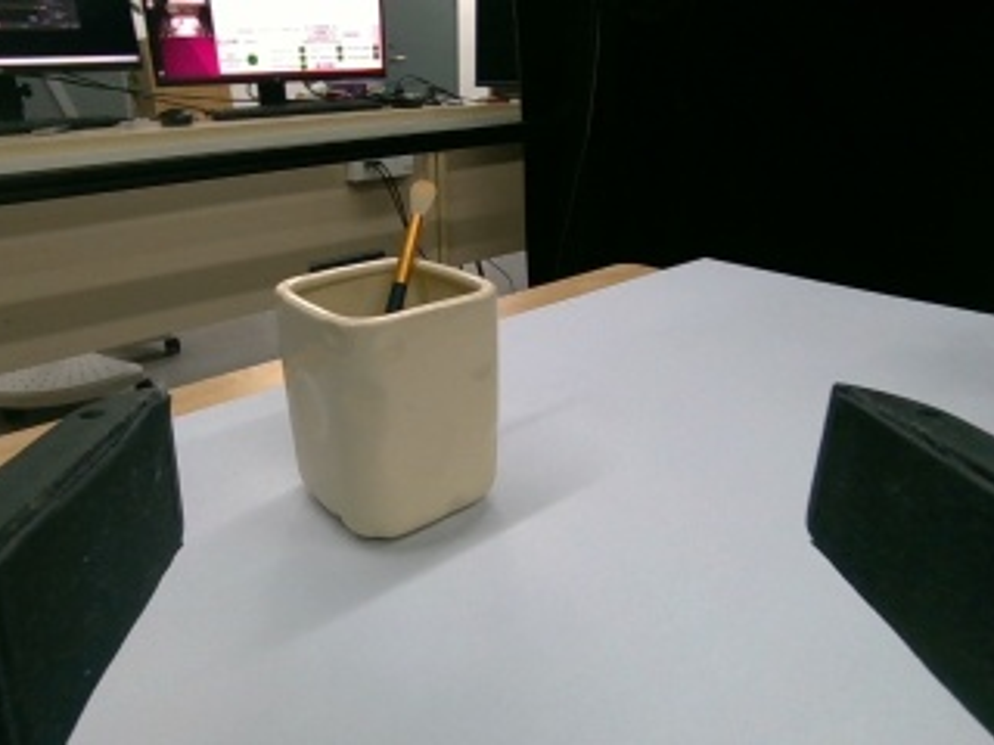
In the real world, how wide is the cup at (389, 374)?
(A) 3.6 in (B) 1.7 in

A

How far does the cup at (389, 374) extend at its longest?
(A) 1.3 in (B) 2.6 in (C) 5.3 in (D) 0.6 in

C

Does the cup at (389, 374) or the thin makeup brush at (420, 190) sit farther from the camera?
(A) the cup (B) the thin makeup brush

B

